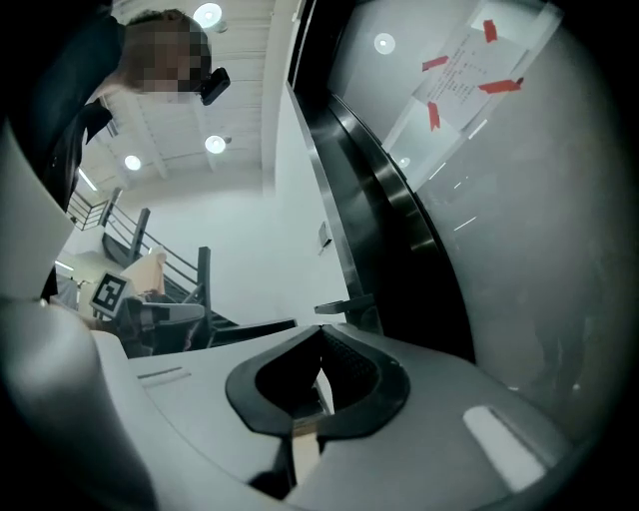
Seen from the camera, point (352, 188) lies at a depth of 473 mm.
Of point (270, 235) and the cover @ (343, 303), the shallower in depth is the cover @ (343, 303).
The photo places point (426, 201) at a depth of 370 mm.
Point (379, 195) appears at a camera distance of 496 mm.
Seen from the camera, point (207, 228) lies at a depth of 3523 mm.
